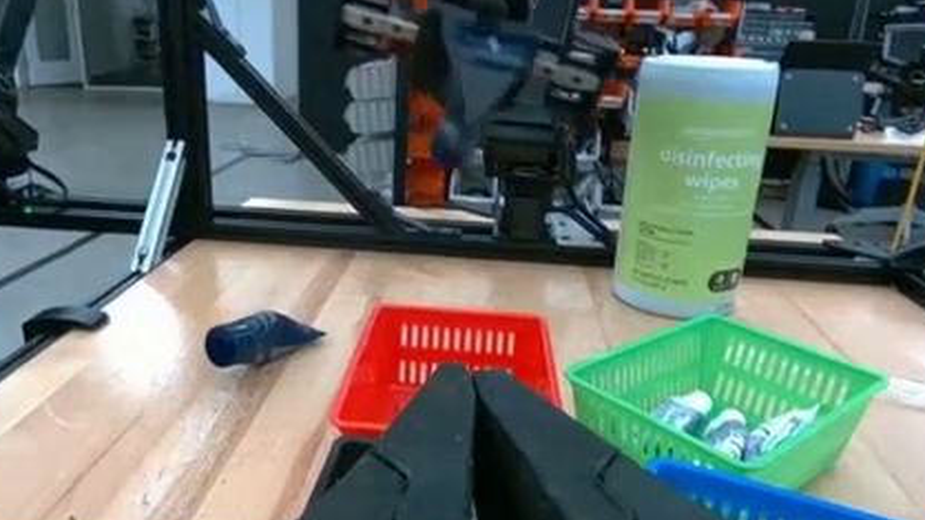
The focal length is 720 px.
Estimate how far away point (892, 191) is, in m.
3.510
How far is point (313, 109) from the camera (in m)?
4.751
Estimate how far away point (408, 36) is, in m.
0.451
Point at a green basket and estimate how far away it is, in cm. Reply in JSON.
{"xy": [768, 377], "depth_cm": 46.0}
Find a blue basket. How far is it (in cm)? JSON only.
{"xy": [782, 516], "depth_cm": 29.6}
